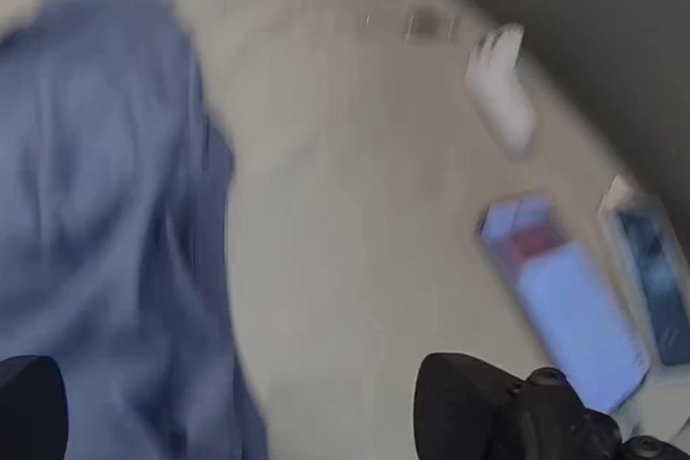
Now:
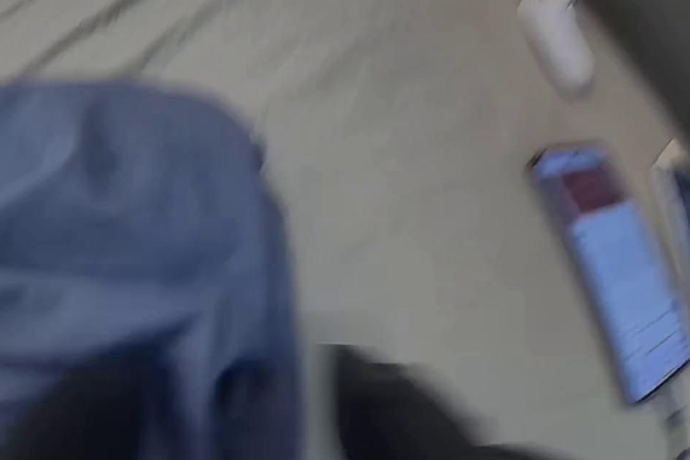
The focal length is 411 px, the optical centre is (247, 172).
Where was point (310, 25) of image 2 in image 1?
[271, 102]
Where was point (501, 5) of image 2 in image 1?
[449, 71]
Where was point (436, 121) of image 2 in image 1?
[389, 187]
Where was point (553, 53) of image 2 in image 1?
[499, 111]
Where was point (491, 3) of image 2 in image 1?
[440, 67]
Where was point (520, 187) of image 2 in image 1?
[468, 243]
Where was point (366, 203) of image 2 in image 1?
[326, 268]
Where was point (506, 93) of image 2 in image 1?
[454, 154]
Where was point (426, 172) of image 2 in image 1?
[380, 236]
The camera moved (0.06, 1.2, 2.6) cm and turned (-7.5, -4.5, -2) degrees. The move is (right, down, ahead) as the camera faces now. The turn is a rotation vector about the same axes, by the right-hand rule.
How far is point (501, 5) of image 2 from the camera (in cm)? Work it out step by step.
Match in image 1: (449, 71)
Lens distortion: too large to triangulate
Estimated depth ≈ 34.4 cm
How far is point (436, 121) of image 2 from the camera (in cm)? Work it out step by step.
Match in image 1: (389, 187)
Lens distortion: too large to triangulate
Estimated depth ≈ 25.2 cm
